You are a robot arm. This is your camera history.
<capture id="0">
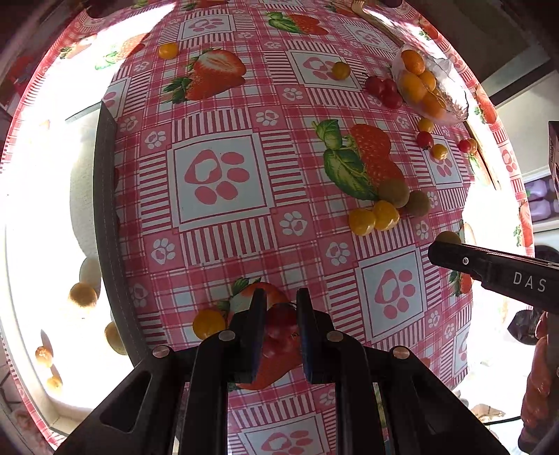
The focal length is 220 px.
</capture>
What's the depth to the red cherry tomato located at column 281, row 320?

4.6 inches

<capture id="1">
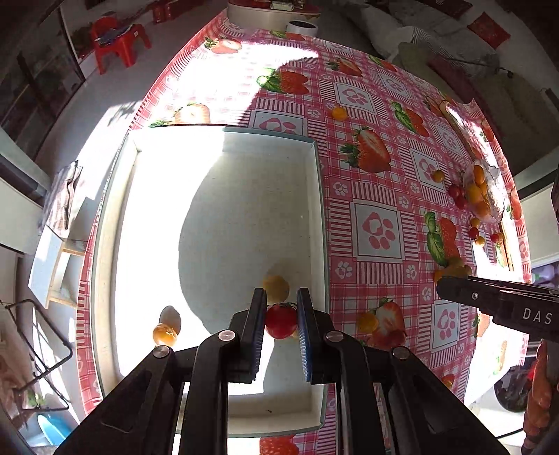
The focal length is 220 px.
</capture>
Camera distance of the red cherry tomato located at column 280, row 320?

4.4 inches

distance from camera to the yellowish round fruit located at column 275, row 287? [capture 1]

6.9 inches

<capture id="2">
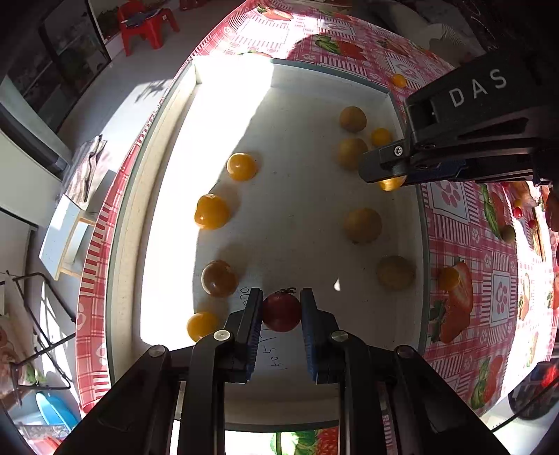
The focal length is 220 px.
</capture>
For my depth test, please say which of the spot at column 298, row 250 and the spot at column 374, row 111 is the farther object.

The spot at column 374, row 111

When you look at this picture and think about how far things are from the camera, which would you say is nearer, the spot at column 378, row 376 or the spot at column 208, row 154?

The spot at column 378, row 376

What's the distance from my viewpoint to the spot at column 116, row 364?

3.5 inches

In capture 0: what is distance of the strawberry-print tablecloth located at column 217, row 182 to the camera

5.8 inches

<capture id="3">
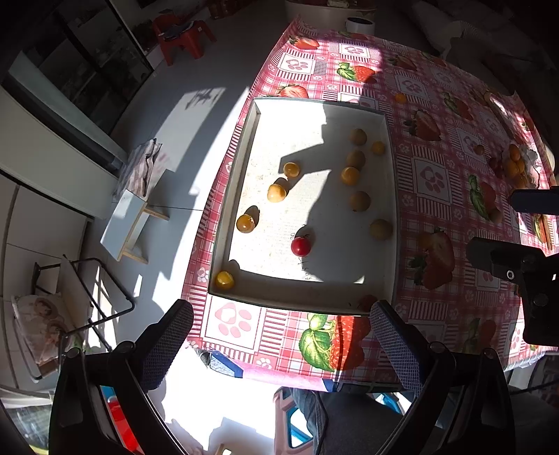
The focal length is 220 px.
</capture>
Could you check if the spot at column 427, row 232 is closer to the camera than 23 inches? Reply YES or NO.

YES

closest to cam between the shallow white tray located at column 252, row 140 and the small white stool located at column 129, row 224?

The shallow white tray

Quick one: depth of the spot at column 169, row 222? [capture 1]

7.4 inches

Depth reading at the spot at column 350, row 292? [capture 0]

6.1 inches

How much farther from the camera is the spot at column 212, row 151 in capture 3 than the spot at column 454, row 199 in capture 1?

27.1 inches

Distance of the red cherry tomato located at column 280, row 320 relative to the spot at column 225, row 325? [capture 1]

3.4 inches

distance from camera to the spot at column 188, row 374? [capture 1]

2.4 inches

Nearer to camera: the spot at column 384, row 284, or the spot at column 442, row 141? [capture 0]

The spot at column 384, row 284

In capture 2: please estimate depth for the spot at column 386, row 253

6.0 inches

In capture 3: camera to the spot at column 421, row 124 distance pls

11.3 inches

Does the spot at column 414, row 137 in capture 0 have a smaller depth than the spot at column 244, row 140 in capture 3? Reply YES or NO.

YES

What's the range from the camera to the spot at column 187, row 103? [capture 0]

5.9 inches

